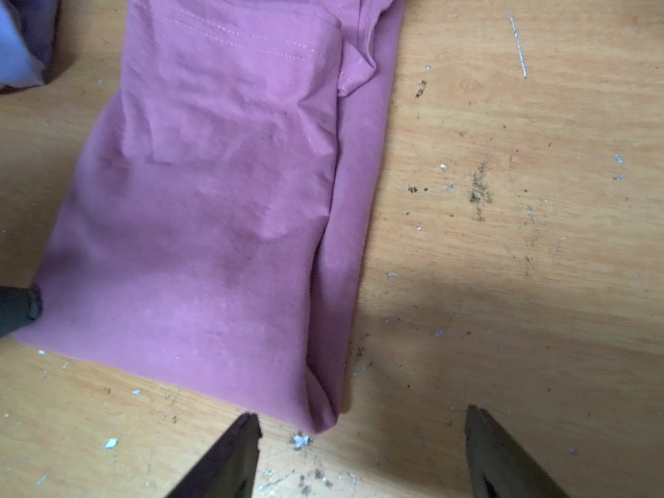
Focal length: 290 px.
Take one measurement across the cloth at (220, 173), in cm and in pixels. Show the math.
Real size: about 17.3 cm
Edge pixels: (91, 133), (368, 220)
Apparent size = sqrt((368 - 91)^2 + (220 - 133)^2) = 290 px
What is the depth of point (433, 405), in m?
0.136
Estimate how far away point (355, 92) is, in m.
0.180
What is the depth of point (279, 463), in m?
0.138
